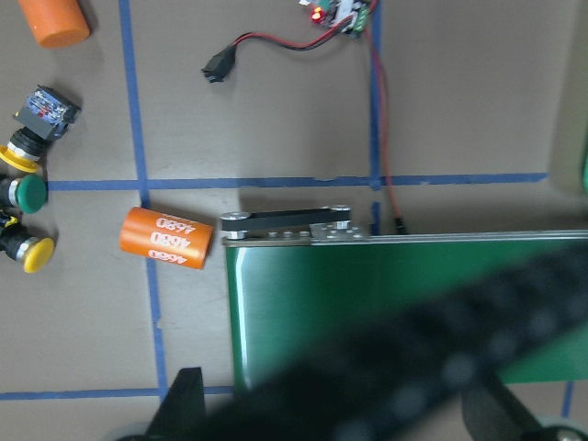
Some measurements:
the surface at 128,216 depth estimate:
40.9 cm
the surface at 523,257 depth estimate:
39.6 cm
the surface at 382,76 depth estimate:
42.4 cm
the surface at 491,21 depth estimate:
41.8 cm
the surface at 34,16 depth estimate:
37.4 cm
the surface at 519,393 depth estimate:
50.5 cm
